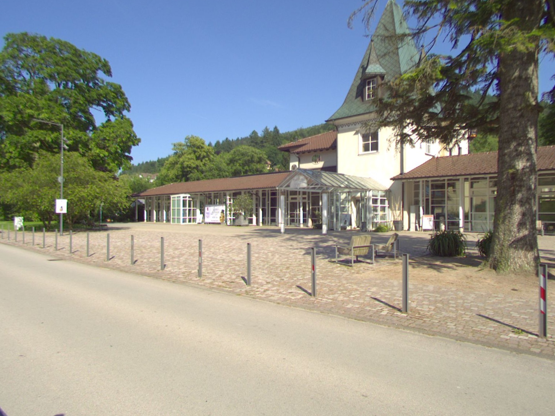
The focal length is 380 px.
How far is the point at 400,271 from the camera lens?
9375mm

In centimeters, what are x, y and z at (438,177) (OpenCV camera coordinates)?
(964, -176, 2281)

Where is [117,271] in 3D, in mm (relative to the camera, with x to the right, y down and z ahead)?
(-4465, 1718, 10744)

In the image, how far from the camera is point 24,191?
26.8 meters

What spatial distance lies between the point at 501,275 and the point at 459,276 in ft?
2.77

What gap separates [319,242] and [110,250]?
883cm

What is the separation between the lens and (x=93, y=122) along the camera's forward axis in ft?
141

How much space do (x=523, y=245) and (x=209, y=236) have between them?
54.6 ft

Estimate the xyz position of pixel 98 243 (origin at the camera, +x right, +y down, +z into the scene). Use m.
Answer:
(-9.01, 1.73, 19.33)

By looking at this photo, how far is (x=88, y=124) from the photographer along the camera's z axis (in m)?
43.7

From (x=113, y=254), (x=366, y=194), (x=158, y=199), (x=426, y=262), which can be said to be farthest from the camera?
(x=158, y=199)

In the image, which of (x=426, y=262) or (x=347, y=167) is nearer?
(x=426, y=262)

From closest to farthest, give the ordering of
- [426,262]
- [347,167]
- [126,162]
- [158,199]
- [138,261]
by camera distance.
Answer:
1. [426,262]
2. [138,261]
3. [347,167]
4. [126,162]
5. [158,199]

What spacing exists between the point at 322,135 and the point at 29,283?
36.0 meters

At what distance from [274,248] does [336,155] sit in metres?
20.9

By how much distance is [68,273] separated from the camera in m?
10.1

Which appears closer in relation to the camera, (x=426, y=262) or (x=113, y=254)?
(x=426, y=262)

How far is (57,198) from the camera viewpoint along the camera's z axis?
25534 mm

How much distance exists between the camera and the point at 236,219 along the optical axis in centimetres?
3342

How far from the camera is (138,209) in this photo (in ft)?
177

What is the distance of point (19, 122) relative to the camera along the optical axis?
35781mm

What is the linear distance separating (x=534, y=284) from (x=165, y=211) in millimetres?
44170

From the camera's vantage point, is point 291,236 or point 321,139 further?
point 321,139
